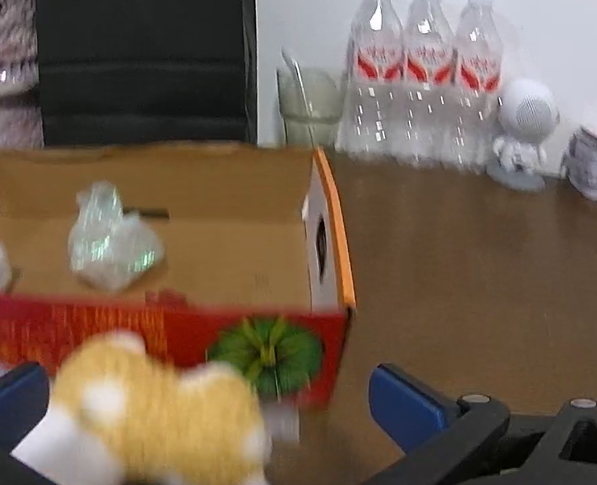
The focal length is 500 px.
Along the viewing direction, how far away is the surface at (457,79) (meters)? 0.559
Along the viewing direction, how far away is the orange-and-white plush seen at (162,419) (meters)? 0.190
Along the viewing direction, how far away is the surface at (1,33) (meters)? 0.490
